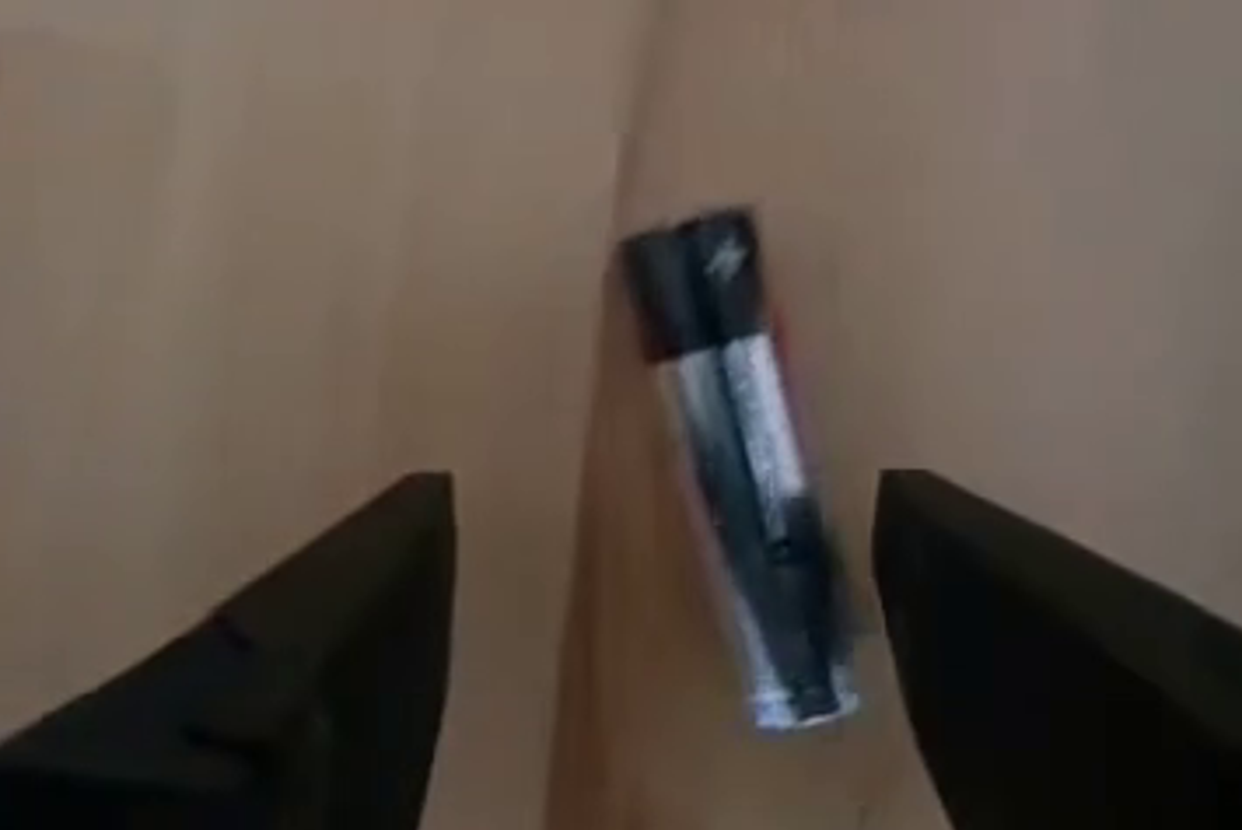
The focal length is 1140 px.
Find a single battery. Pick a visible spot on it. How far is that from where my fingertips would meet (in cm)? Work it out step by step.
Where the fingertips would meet: pixel (658, 524), depth ≈ 11.0 cm
Single battery: pixel (746, 464), depth ≈ 12.1 cm
Forward = object depth - fingertip depth = 12.1 - 11.0 = 1.1 cm
Right of the fingertips ≈ 1.1 cm
Down from the fingertips ≈ -0.4 cm
Straight-line distance = √(forward² + right² + down²) = √(1.1² + 1.1² + (-0.4)²) = 1.6 cm
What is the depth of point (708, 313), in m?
0.122
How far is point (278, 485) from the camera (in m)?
0.121
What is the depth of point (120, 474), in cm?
12.0
